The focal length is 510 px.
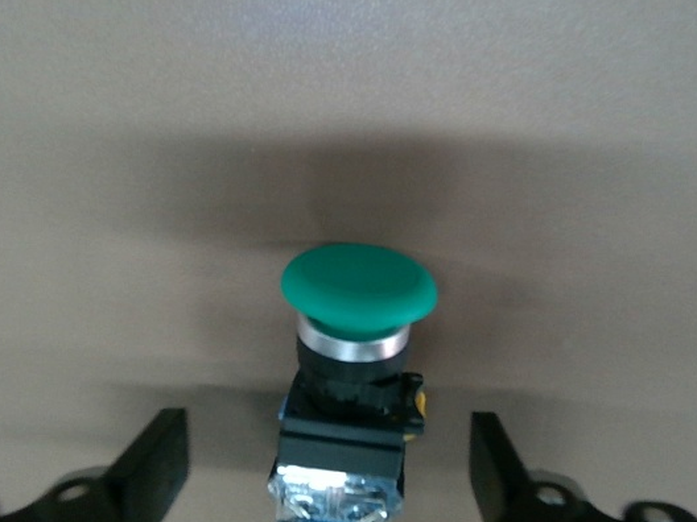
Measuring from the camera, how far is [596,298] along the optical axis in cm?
14.6

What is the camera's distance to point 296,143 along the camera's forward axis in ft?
0.453

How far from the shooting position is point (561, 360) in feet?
0.505

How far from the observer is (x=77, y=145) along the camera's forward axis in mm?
143

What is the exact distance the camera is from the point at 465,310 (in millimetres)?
151

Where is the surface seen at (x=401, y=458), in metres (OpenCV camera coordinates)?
(0.014, 0.052, 0.136)

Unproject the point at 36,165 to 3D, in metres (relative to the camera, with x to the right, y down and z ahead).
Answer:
(-0.089, -0.027, 0.146)

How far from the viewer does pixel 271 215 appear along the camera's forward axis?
0.478ft

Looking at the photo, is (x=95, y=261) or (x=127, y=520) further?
(x=95, y=261)

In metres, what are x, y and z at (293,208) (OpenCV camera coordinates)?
(-0.015, -0.015, 0.144)

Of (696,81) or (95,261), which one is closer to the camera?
(696,81)

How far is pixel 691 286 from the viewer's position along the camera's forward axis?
0.143 meters

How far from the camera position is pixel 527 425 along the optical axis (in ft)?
0.533

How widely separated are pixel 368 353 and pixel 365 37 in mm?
80

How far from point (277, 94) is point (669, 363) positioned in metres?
0.139

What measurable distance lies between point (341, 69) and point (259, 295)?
0.069 metres

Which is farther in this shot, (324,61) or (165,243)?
(165,243)

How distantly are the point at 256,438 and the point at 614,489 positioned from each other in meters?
0.120

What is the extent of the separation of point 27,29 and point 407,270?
118mm

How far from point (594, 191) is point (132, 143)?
0.419ft

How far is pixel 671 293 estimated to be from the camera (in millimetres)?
144
